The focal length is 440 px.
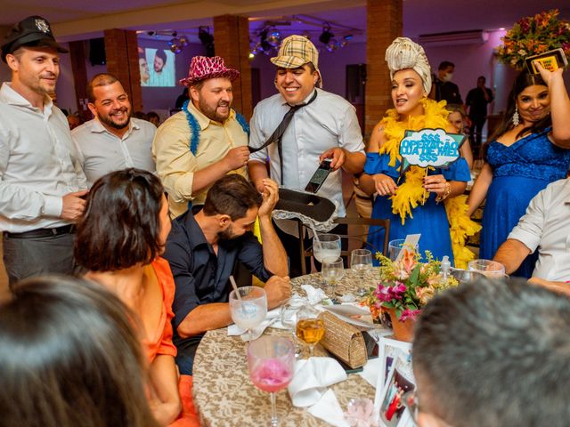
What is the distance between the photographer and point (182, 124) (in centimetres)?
252

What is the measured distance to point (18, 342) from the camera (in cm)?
60

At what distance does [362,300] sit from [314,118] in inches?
52.5

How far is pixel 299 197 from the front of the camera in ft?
8.20

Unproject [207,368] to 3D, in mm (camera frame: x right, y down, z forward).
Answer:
(-227, 458, 1297)

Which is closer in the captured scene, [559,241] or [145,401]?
[145,401]

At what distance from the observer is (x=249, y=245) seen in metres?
2.12

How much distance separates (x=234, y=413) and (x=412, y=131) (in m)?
1.55

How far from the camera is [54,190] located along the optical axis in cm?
236

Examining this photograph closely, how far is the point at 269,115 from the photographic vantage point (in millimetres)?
2771

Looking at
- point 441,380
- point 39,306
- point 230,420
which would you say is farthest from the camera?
point 230,420

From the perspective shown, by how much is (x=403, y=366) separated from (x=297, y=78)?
6.25 ft

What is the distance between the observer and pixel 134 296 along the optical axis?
4.82ft

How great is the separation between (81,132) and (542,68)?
273 centimetres

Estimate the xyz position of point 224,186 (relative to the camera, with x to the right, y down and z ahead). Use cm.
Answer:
(-27, -12, 196)

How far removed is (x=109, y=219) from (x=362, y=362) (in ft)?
2.88

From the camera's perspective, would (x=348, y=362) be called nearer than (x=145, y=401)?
No

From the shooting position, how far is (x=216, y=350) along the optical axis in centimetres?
140

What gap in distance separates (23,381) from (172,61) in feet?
52.5

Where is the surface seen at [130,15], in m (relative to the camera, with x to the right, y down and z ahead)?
(-3.01, -3.85, 8.56)

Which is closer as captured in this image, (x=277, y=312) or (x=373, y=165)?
(x=277, y=312)

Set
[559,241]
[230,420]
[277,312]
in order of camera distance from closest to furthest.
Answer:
[230,420] → [277,312] → [559,241]

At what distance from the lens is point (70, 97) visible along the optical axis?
12500mm
